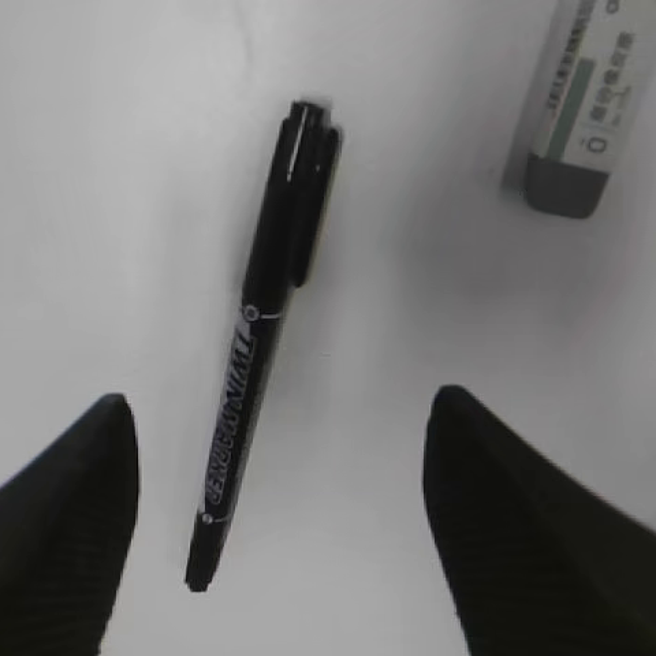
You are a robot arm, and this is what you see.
How far is the pen seen at (304, 163) from where the fingertips are in centimetres? Format: JSON
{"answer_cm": 6}
